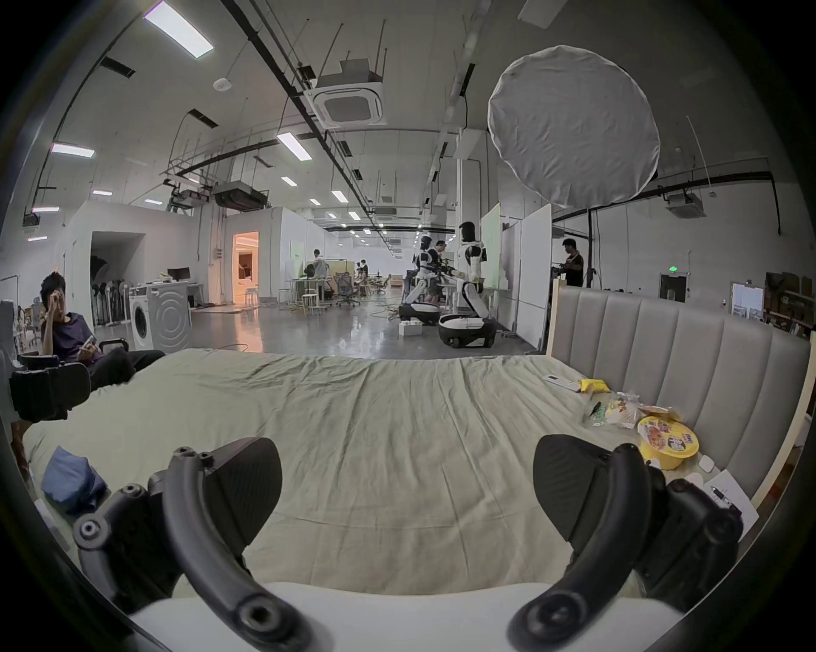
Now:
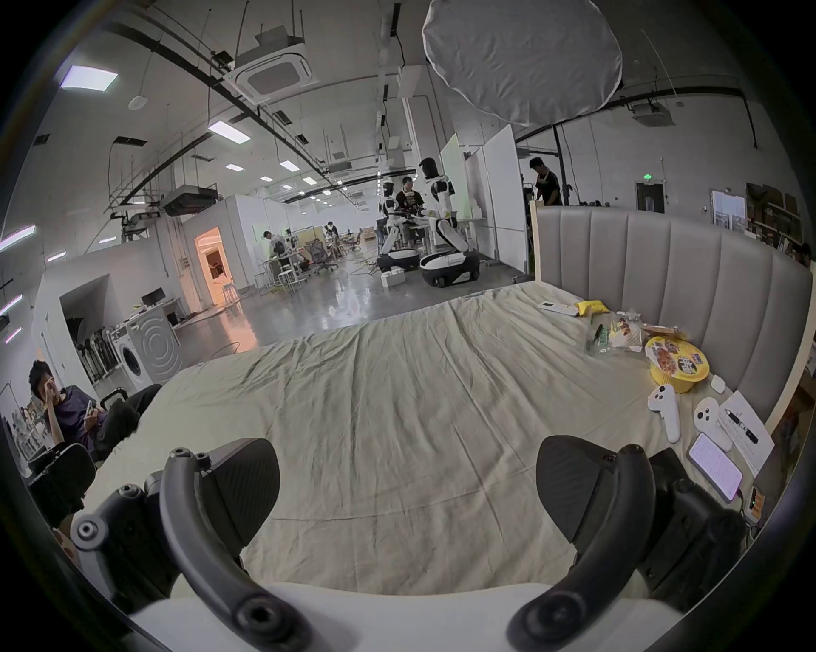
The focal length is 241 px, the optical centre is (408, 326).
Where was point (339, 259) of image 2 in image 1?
[363, 298]
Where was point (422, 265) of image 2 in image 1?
[441, 322]
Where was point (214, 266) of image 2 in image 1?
[243, 267]
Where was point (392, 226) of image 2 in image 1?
[420, 279]
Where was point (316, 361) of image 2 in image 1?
[323, 380]
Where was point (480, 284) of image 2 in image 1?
[492, 351]
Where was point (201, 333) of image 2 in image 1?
[213, 324]
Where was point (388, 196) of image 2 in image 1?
[423, 250]
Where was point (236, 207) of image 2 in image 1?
[280, 219]
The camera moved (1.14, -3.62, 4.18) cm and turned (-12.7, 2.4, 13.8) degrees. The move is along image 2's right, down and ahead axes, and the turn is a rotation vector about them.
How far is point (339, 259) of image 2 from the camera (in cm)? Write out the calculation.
Match in image 1: (363, 298)
Lens distortion: small
Corrected for the turn = (363, 298) rotated by (12.7, -2.4, -13.8) degrees = (338, 255)
Disparity in y = 255 − 259 = -4 px, too small to triangulate
Depth by eye ≈ 635.8 cm
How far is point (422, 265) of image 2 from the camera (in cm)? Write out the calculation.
Match in image 1: (441, 322)
Lens distortion: small
Corrected for the turn = (441, 322) rotated by (12.7, -2.4, -13.8) degrees = (423, 261)
Disparity in y = 261 − 265 = -4 px, too small to triangulate
Depth by eye ≈ 288.3 cm
